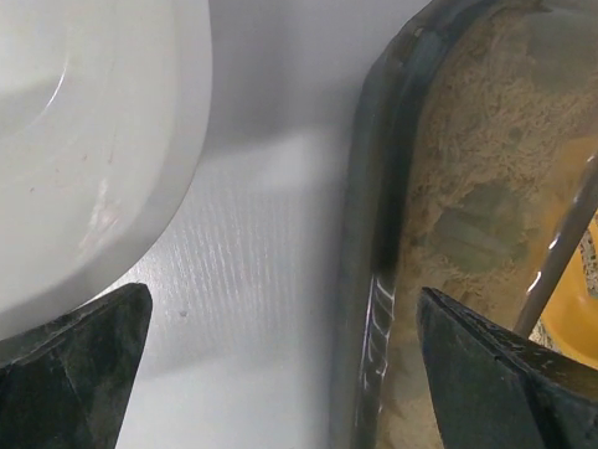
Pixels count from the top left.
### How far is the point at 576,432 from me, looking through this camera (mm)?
66 millimeters

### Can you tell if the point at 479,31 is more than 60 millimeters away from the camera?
yes

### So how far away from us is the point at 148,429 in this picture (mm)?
223 millimeters

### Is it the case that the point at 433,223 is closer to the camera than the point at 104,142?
yes

